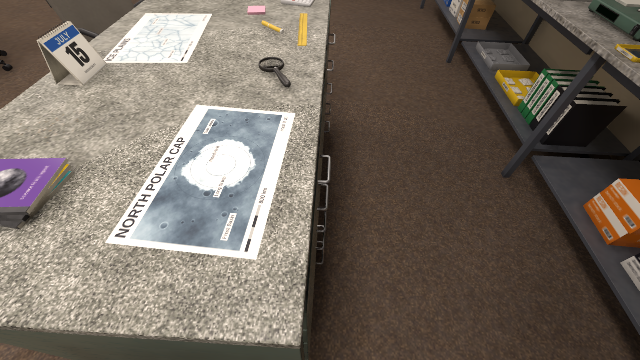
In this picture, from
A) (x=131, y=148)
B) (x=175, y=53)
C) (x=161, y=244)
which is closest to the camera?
(x=161, y=244)

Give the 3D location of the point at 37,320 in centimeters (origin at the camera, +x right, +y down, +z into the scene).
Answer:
(-42.8, 21.3, 42.5)

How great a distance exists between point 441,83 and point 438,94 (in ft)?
0.65

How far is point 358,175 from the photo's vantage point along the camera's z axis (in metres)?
1.82

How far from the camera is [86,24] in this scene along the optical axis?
1.74 m

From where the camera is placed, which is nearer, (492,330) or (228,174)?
(228,174)

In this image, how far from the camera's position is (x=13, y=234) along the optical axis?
51.6 cm

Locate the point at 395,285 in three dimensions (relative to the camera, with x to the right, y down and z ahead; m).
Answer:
(0.367, 0.513, 1.362)

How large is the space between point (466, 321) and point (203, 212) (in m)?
1.28

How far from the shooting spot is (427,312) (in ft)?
4.22

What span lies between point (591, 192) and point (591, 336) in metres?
0.71

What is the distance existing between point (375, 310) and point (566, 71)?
6.102 feet

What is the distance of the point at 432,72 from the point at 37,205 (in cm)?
291.1

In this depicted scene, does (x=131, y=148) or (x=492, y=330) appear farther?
(x=492, y=330)

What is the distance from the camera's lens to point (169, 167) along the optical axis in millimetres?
632

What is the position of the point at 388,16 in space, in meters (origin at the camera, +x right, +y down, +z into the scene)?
(0.877, -2.093, 3.585)

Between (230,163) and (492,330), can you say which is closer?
(230,163)

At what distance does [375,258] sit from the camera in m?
1.45

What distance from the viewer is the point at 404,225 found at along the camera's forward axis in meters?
1.58

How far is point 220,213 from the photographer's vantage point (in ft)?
1.82

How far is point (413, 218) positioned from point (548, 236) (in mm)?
742

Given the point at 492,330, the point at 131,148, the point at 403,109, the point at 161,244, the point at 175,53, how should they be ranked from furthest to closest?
the point at 403,109
the point at 492,330
the point at 175,53
the point at 131,148
the point at 161,244

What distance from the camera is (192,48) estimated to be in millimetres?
1002
